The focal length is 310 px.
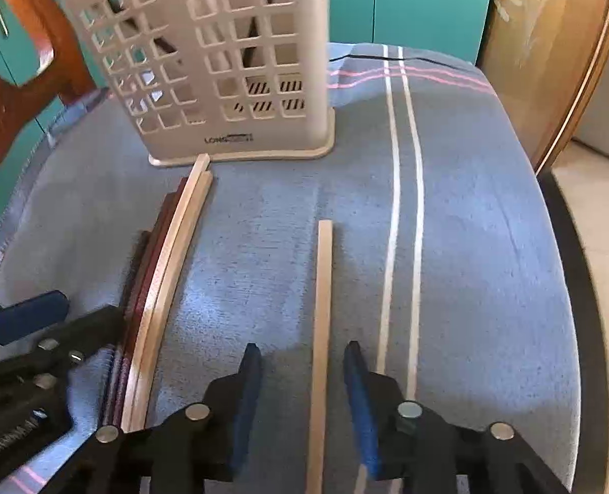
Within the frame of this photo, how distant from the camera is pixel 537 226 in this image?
135 millimetres

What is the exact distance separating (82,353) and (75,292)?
65 mm

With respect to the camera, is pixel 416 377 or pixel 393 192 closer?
pixel 416 377

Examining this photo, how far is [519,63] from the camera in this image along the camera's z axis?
657 mm

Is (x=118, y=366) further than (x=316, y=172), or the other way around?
(x=316, y=172)

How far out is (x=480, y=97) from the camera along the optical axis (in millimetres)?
201

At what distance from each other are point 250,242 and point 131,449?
11.2cm

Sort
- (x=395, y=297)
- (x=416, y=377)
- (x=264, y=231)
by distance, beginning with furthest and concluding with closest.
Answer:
(x=264, y=231), (x=395, y=297), (x=416, y=377)

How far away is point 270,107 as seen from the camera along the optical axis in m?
0.164

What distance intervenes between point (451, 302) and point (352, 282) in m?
0.046

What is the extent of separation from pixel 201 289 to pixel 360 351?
0.263 feet

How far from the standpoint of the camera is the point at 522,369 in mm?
100

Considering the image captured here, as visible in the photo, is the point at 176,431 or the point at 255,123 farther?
the point at 255,123

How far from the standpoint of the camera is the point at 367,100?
209 mm

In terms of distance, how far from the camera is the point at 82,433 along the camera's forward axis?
0.103m

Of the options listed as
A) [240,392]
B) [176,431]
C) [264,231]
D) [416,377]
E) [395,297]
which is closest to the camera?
[176,431]

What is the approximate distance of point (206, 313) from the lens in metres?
0.137

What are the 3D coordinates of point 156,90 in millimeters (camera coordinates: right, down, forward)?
(-86, -93, 151)

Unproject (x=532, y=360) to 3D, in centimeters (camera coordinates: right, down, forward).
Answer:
(9.8, 4.6, 10.1)

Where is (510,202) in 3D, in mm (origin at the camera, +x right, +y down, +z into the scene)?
(114, -27, 146)

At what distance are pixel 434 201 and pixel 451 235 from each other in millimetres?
22

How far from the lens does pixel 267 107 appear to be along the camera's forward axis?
0.540 ft

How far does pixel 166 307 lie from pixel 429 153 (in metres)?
0.169
